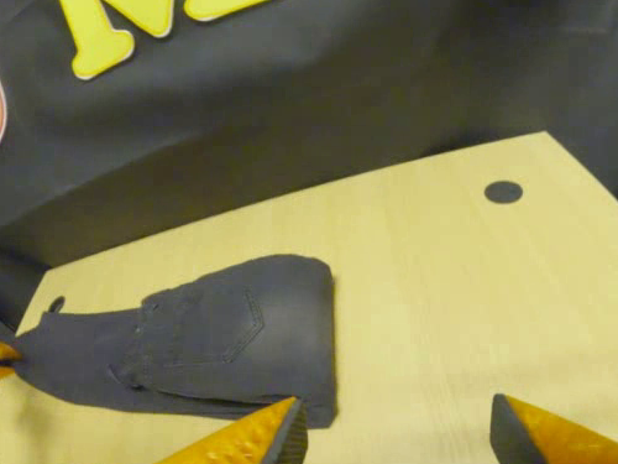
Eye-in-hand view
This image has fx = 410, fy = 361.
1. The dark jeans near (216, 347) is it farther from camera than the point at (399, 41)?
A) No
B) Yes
A
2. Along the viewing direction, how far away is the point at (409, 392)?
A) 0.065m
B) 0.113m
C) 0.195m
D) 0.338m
D
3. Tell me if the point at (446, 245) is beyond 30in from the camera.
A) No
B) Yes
A
